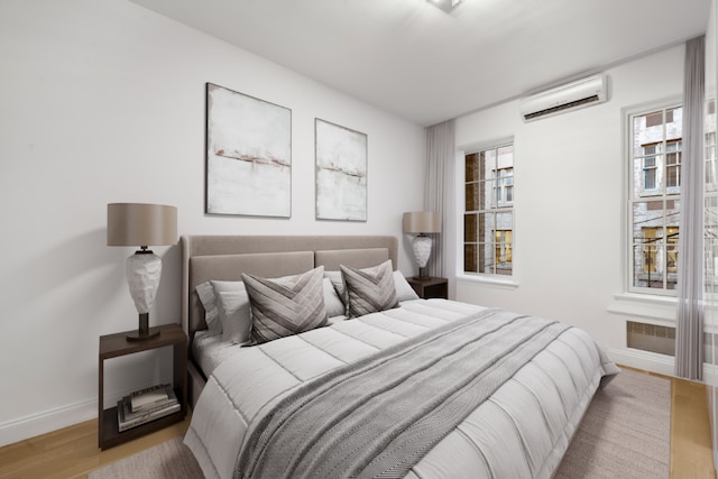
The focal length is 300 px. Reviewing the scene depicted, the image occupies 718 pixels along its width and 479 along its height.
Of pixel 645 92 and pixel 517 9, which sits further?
pixel 645 92

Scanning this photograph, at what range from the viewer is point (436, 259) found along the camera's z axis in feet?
14.0

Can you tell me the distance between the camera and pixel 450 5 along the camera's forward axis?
208 cm

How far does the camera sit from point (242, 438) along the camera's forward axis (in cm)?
118

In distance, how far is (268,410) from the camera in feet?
3.90

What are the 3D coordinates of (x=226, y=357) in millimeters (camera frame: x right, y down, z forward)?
(-794, 704, 1799)

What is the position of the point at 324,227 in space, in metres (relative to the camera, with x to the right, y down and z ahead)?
(-0.37, -0.13, 3.26)

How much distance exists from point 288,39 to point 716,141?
288 cm

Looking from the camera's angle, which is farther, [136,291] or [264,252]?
[264,252]

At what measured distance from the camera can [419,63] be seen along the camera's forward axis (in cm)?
282

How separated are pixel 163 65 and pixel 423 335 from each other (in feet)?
8.80

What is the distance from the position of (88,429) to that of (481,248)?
4.17 metres

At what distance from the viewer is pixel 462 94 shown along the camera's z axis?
344 cm

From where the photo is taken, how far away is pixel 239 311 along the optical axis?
202cm

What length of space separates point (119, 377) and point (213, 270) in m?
0.92

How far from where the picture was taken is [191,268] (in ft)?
7.37

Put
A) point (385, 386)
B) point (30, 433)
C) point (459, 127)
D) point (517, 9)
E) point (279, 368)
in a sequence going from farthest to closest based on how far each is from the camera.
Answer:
1. point (459, 127)
2. point (517, 9)
3. point (30, 433)
4. point (279, 368)
5. point (385, 386)

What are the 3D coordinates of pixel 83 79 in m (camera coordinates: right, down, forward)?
(-1.78, -1.04, 1.94)

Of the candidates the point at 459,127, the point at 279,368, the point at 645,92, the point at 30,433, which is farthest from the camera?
the point at 459,127

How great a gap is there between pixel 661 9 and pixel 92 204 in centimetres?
414

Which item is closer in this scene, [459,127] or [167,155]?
[167,155]

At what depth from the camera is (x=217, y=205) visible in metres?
2.49

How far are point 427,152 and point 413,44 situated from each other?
2016mm
